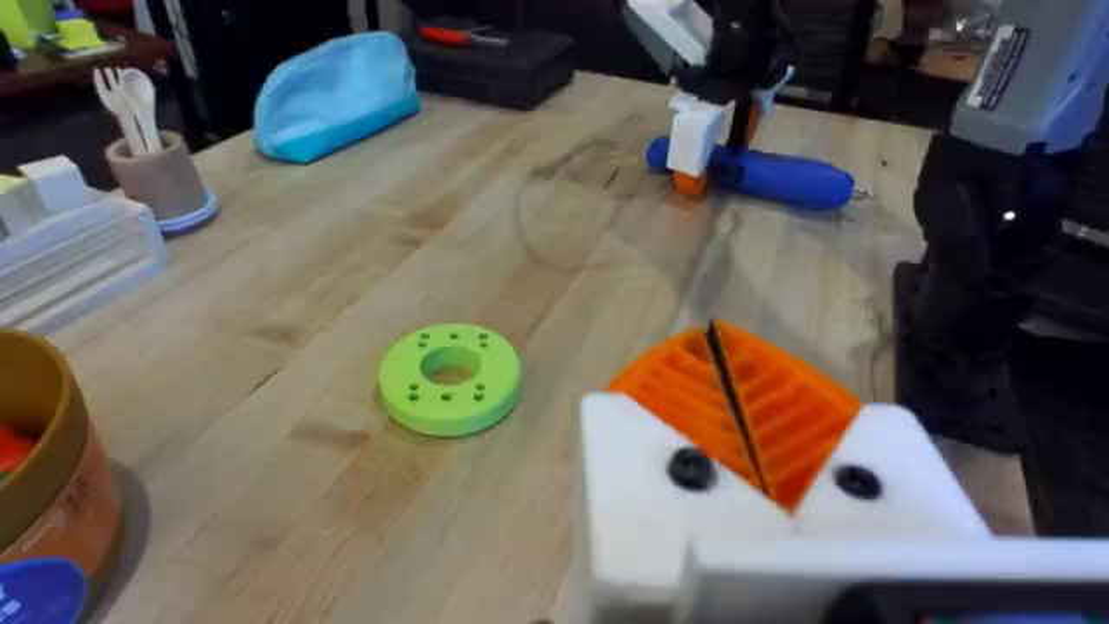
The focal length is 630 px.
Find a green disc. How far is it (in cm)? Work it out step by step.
Pixel: (444, 408)
Edge pixels: (378, 380), (518, 380)
Span in the image = 518 - 378 = 140 px
True span ≈ 8.6 cm
Depth = focal length · true span / span in the image = 630 · 8.6 / 140 = 38.7 cm
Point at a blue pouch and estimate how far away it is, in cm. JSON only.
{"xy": [337, 94], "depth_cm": 68.5}
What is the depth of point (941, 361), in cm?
41.2
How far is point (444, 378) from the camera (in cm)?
41.2
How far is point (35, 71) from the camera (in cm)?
117.0
